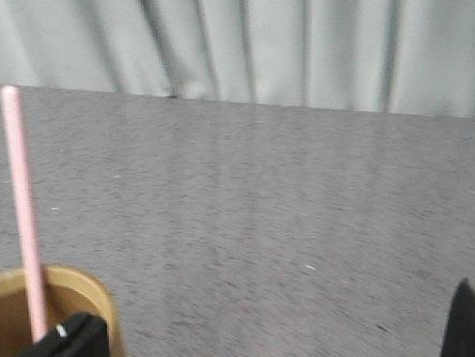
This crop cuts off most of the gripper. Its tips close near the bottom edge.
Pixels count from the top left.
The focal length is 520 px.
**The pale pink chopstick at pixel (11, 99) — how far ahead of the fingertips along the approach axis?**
153 mm from the fingertips.

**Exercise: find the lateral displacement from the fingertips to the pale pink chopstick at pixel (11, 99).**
123 mm to the left, more or less.

